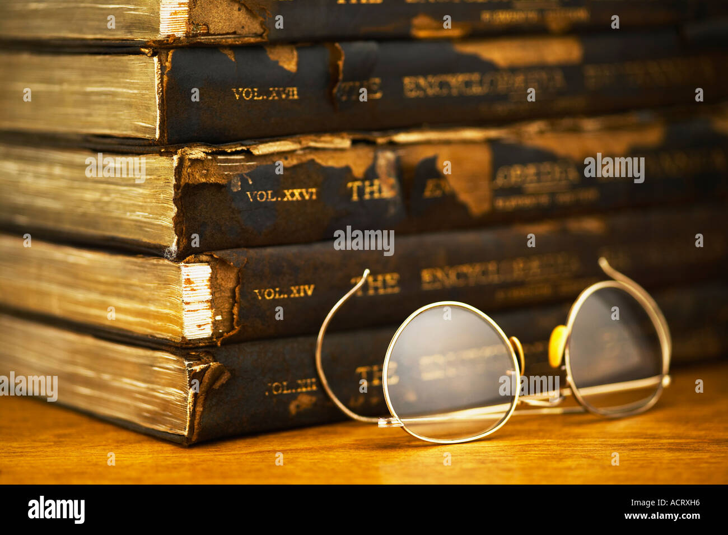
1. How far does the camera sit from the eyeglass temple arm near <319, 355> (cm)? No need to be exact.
41
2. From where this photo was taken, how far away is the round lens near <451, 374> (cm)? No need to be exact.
43
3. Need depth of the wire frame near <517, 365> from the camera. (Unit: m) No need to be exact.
0.41
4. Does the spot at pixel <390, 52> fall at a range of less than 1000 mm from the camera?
yes
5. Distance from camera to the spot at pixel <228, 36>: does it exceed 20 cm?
yes
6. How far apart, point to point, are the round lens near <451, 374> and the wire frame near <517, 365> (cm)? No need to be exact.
3
